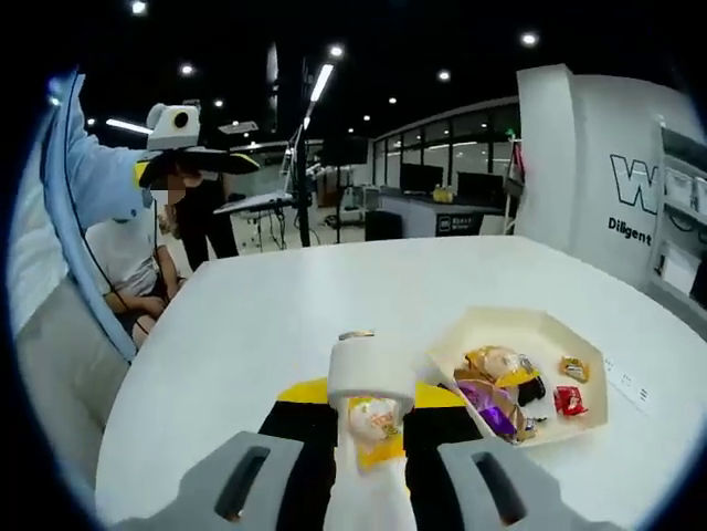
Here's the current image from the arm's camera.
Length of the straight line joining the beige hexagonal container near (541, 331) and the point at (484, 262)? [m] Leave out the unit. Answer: 0.310
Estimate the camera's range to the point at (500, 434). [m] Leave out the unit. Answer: 0.112
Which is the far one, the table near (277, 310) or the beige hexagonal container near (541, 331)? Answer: table
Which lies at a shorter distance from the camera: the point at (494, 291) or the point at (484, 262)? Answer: point at (494, 291)
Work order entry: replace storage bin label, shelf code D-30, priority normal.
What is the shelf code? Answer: The shelf code is D-30.
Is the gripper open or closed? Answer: It is closed around a white object.
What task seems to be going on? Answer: Picking up and sorting items on a table.
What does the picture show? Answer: A fisheye view over a white table shows a gripper holding a white object beside a beige tray of wrapped snacks, with people and office equipment in the background.
